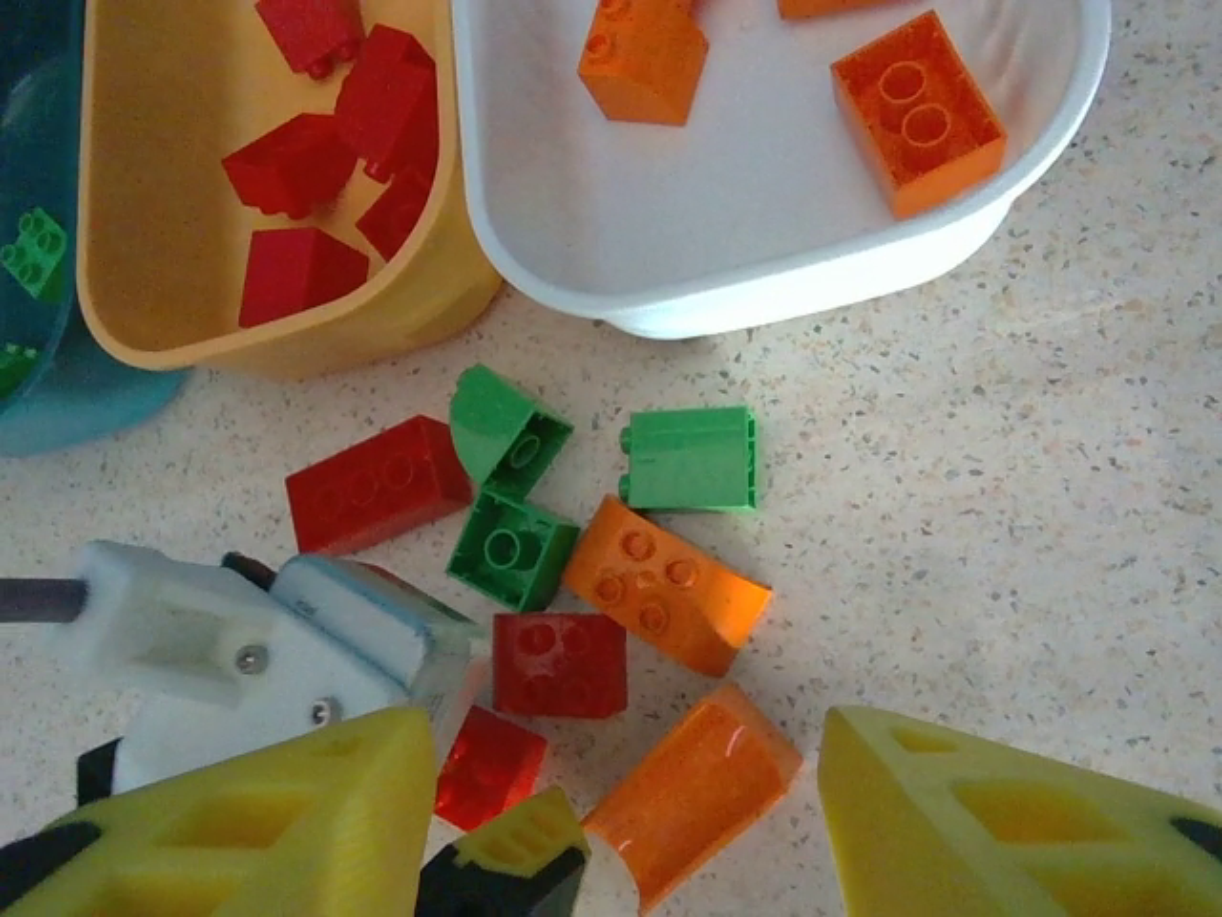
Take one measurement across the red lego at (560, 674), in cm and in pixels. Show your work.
Physical size ≈ 3.1 cm
Edge pixels: (560, 614), (560, 715)
Size in the image = 715 - 614 = 101 px
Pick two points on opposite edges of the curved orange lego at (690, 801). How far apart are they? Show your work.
Physical size ≈ 3.0 cm
Edge pixels: (647, 757), (728, 841)
Size in the image = √((728 - 647)² + (841 - 757)²) = 117 px
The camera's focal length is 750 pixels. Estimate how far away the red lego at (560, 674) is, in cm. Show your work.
Distance = focal length × physical size / size in the image = 750 × 3.1 / 101 = 23.0 cm
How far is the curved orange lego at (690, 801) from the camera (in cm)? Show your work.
Distance = focal length × physical size / size in the image = 750 × 3.0 / 117 = 19.2 cm
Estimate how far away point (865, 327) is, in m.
0.23
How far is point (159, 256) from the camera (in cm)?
29.8
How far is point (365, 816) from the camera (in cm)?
7.1
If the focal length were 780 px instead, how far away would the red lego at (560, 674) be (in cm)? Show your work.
Distance = focal length × physical size / size in the image = 780 × 3.1 / 101 = 23.9 cm
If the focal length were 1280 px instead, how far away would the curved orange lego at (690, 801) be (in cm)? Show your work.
Distance = focal length × physical size / size in the image = 1280 × 3.0 / 117 = 32.8 cm
